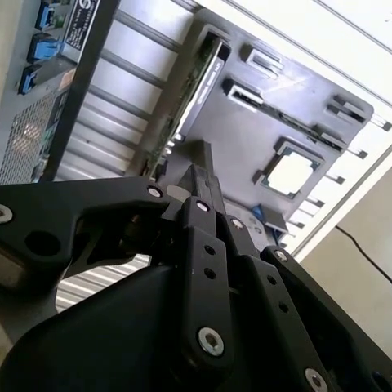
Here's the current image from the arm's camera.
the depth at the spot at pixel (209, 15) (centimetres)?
30.3 centimetres
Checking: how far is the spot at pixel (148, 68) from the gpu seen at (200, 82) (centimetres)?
9.4 centimetres
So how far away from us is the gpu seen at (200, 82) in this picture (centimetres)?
26.4 centimetres
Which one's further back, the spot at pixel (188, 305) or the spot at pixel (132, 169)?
The spot at pixel (132, 169)
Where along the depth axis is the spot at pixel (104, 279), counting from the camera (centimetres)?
48.9 centimetres
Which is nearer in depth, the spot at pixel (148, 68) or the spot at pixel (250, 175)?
The spot at pixel (148, 68)
